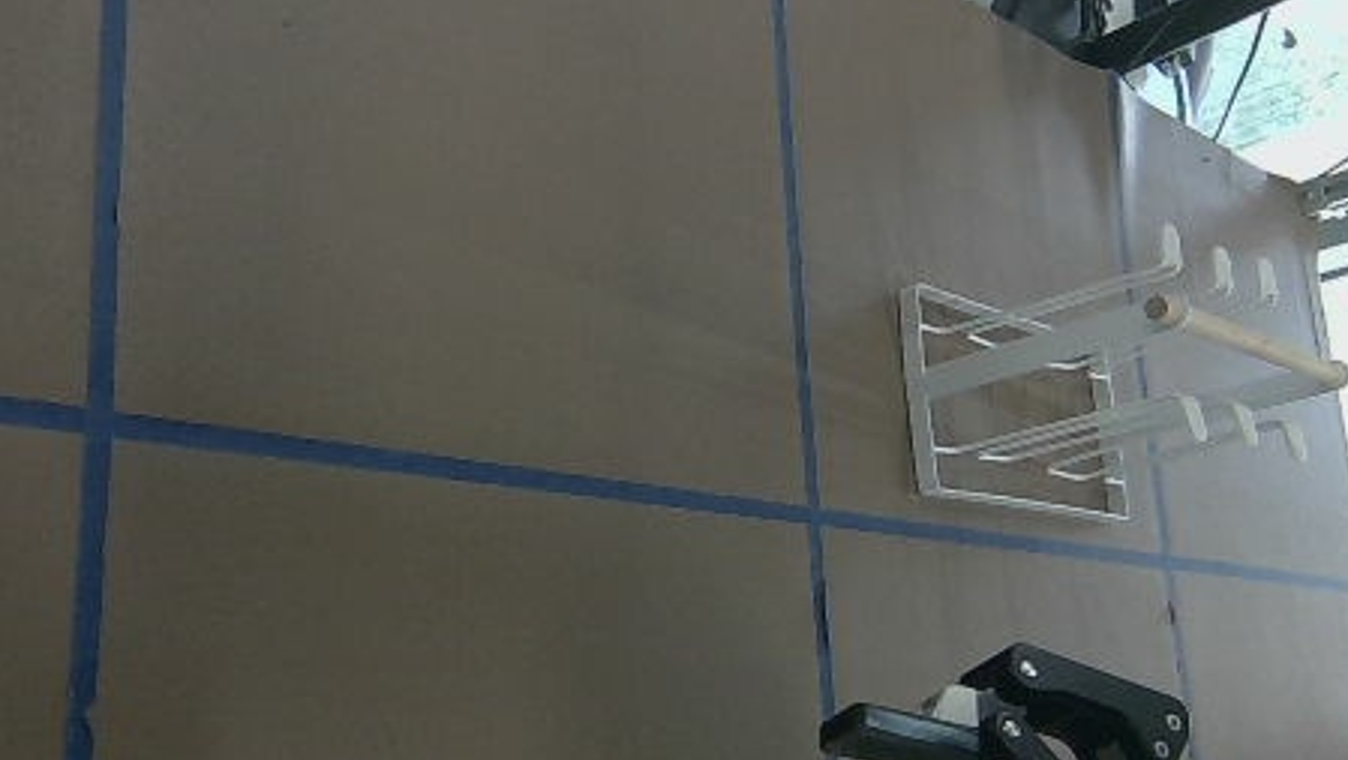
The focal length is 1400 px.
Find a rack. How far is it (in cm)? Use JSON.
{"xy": [1022, 425], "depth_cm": 93.7}
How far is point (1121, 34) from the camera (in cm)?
126.9
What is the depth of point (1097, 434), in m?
0.851
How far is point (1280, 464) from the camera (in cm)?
122.1
